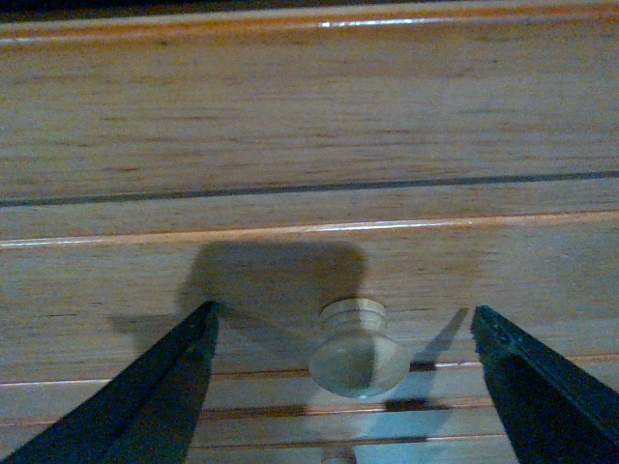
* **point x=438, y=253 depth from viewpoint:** 8.7cm.
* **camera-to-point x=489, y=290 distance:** 9.9cm.
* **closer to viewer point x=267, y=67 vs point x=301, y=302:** Point x=267, y=67.
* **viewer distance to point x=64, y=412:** 14.0cm.
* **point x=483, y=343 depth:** 9.7cm.
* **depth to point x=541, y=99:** 6.3cm.
